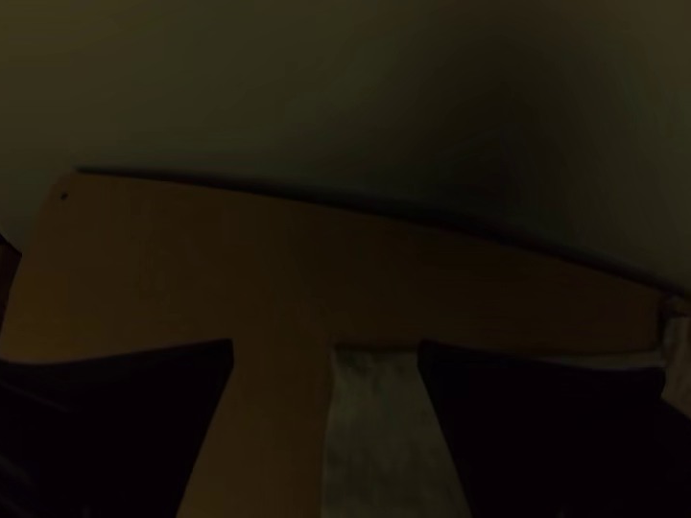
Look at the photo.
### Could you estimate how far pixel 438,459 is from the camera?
Maybe 19.7cm.

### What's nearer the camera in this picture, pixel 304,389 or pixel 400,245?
Pixel 304,389, it seems.

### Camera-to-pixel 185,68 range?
The camera is 17.4cm from pixel 185,68.

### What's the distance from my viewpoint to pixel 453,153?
Looks like 23.7cm.

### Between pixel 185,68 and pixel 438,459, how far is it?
Roughly 31.9cm in a straight line.

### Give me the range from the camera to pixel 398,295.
24.7cm from the camera.

